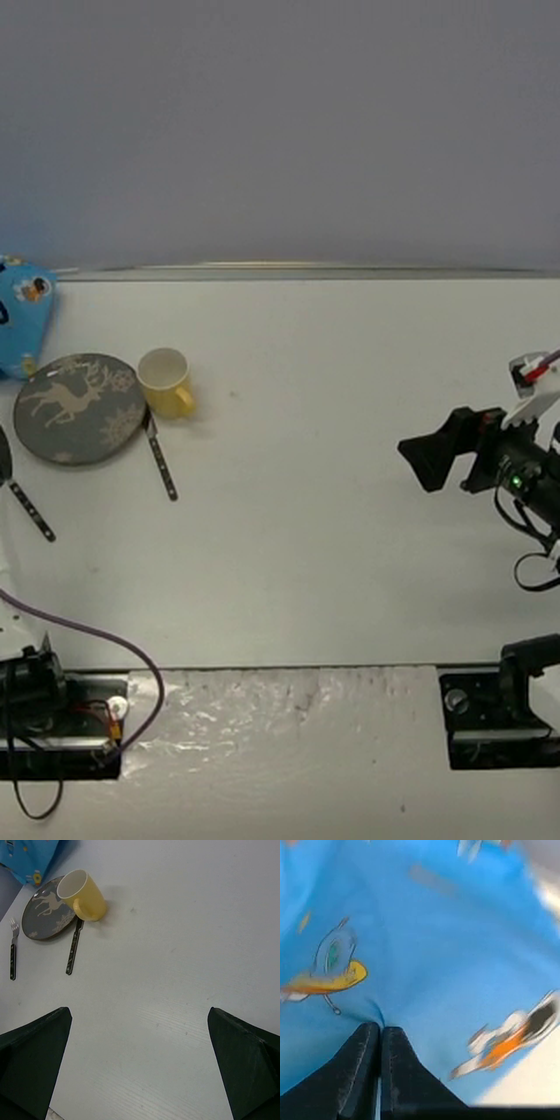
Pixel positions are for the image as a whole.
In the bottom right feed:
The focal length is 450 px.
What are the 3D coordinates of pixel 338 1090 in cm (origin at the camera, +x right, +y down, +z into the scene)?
(-1.6, 2.2, 8.9)

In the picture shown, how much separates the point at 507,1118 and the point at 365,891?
0.270 m

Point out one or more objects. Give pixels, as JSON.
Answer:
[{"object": "blue cartoon-printed fabric cloth", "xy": [379, 919]}]

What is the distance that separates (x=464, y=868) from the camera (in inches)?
12.06

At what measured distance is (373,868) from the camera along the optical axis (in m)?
0.301

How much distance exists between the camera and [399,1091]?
8.8 cm

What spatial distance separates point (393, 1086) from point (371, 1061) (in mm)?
20

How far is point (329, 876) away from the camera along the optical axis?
295mm

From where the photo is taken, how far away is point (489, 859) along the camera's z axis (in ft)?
1.016

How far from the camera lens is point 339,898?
0.289 metres

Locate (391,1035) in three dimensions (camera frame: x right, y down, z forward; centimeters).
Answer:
(-0.8, 1.6, 13.0)

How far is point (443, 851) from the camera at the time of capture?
0.310 meters

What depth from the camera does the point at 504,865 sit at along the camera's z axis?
31.0cm
